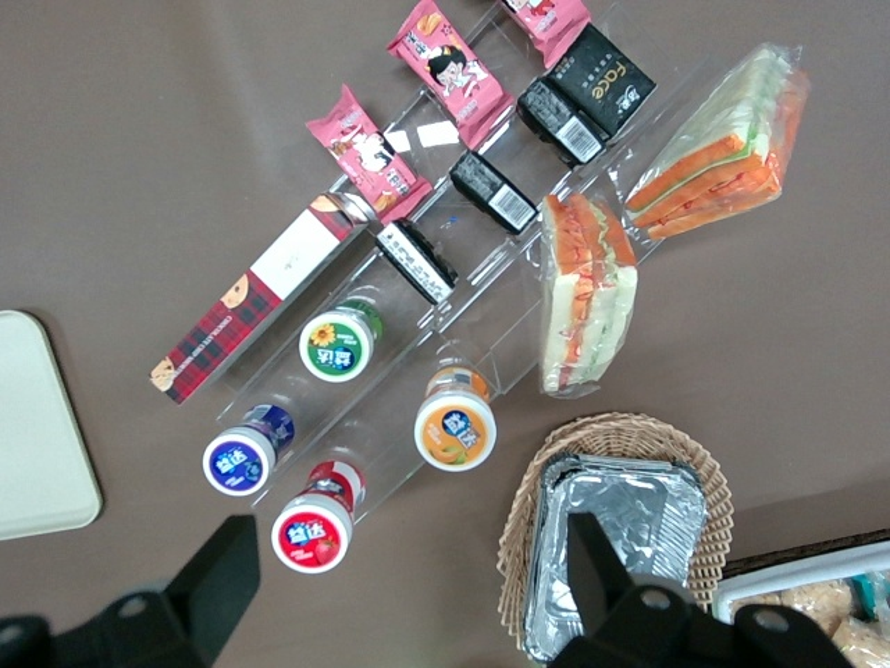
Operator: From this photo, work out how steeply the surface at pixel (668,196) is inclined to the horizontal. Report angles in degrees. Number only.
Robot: 69
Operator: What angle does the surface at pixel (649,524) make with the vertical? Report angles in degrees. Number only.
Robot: 80
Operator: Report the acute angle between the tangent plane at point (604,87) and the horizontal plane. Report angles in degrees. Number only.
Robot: 2
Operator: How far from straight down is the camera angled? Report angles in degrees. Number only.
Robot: 11
